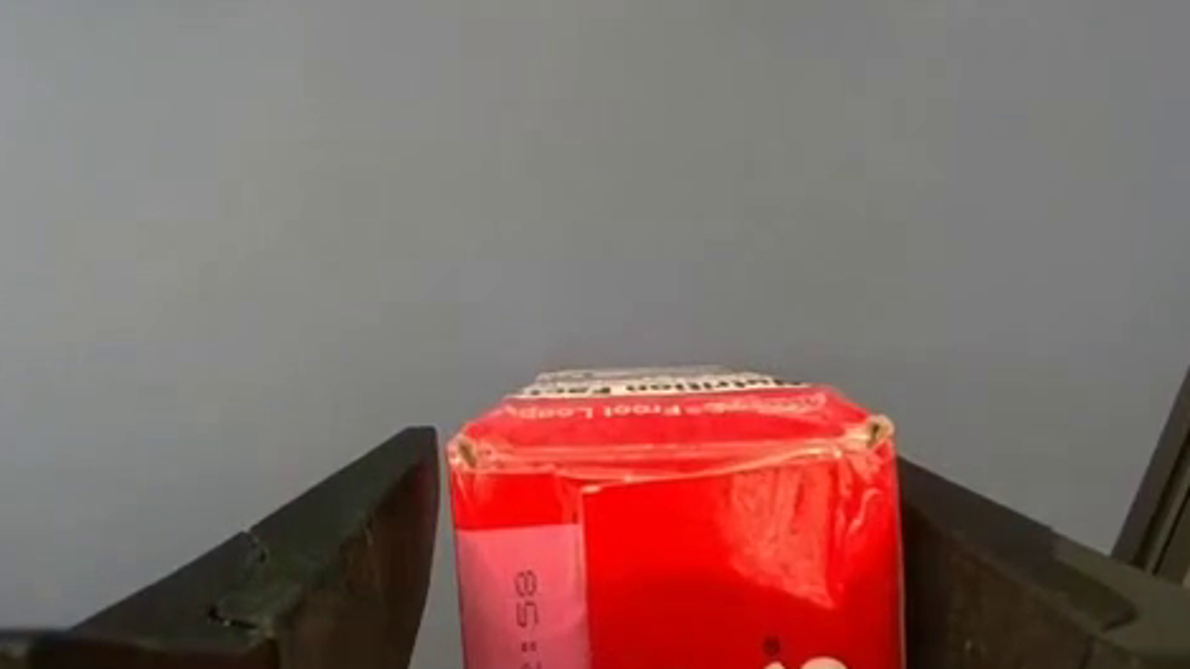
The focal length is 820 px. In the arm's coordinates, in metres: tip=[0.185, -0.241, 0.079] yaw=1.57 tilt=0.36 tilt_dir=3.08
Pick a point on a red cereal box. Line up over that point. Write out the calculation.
Red cereal box: pixel (674, 492)
Going straight down, the gripper lands at: (625, 462)
Gap right in the picture ≈ 0.000 m
Gap up in the picture ≈ 0.003 m
Picture right, in the arm's axes = (cos(yaw), sin(yaw)) = (cos(1.57), sin(1.57)) = (0.001, 1.000)
Picture up, in the arm's axes = (-sin(yaw), cos(yaw)) = (-1.000, 0.001)
Move = gap right × picture right + gap up × picture up = 0.000 × (0.001, 1.000) + 0.003 × (-1.000, 0.001) = (-0.003, 0.000) m
Target = tip + move = (0.185, -0.241) + (-0.003, 0.000) = (0.182, -0.241) m
Distance to move = √((-0.003)² + 0.000²) = 0.003 m
Lined up before moving (within 0.02 m)? 0.003 < 0.02, so yes
